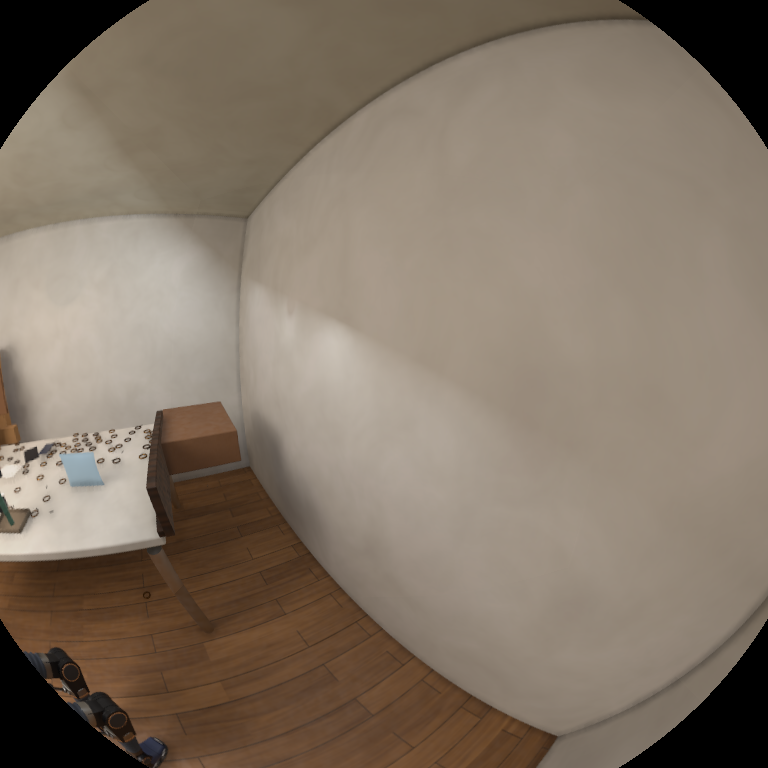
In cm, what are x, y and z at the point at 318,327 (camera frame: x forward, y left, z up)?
(104.1, 26.0, 22.4)

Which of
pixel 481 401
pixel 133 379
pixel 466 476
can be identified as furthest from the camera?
pixel 133 379

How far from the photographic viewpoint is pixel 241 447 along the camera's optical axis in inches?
93.26

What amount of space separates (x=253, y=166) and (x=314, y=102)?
674mm

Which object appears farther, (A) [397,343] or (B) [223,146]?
(B) [223,146]

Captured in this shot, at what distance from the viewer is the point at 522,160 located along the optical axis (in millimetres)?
382

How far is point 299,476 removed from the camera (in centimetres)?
139.5

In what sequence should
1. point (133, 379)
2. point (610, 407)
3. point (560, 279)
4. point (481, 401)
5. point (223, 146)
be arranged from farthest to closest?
point (133, 379)
point (223, 146)
point (481, 401)
point (560, 279)
point (610, 407)

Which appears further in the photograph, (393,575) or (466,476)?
(393,575)

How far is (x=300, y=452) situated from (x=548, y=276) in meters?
1.300

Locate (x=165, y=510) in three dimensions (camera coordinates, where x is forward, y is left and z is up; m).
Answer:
(0.638, 0.742, -0.429)

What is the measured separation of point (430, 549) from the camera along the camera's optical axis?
2.336ft

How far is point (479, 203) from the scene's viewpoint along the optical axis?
484 millimetres

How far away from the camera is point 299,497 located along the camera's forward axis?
1457 mm

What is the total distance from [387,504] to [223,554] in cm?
138.4

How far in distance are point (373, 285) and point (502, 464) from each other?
600 mm

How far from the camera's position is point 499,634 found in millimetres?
520

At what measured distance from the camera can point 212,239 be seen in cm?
176.6

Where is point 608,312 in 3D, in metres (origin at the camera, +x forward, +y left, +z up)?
(0.340, -0.382, 0.122)

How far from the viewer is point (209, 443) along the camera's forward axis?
1113 millimetres

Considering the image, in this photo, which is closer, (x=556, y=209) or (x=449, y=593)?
(x=556, y=209)

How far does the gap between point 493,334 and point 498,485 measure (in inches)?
12.98

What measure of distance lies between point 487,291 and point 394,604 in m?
1.209
